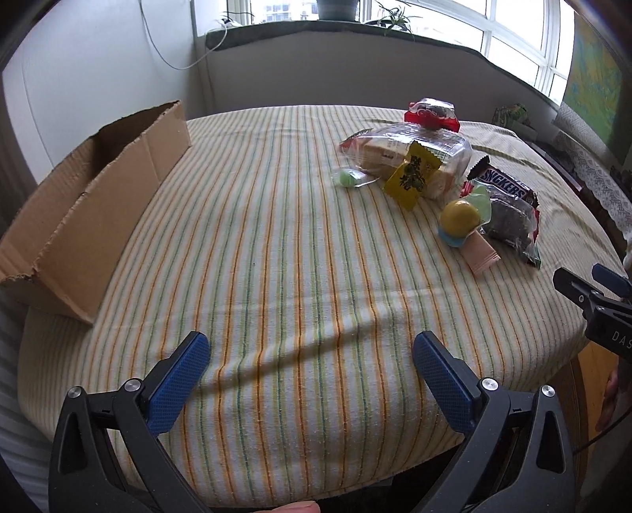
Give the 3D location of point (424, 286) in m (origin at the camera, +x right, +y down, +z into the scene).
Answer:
(0.067, 0.014, 0.134)

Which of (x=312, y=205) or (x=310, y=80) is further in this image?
(x=310, y=80)

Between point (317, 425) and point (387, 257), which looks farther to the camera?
point (387, 257)

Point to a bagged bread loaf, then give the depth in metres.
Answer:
[379,149], 0.180 metres

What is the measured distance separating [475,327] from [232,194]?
0.648 ft

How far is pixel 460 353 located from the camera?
108mm

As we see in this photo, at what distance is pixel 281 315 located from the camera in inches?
4.94

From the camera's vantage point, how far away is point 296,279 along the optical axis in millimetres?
138

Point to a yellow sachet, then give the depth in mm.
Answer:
(413,175), 162 mm

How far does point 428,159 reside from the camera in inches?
6.06

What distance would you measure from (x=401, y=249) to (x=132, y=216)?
0.205 meters

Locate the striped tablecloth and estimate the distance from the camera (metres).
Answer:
[276, 245], 0.153 metres

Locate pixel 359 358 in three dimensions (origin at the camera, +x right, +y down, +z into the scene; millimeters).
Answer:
(23, 47, 111)

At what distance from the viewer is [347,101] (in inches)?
26.30

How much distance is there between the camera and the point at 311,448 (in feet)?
0.285

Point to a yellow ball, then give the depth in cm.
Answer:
(460, 217), 13.9 cm

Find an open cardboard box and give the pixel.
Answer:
(98, 205)

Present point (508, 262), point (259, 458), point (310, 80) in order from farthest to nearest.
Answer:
point (310, 80) → point (508, 262) → point (259, 458)

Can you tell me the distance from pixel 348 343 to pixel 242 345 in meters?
0.054

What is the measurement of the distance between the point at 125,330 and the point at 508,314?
0.249m

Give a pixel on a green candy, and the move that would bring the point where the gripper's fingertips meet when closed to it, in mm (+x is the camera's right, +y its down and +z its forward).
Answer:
[348,178], offset (29, -101, 54)

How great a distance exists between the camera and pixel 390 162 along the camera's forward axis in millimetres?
180

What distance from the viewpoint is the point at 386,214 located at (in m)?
0.169
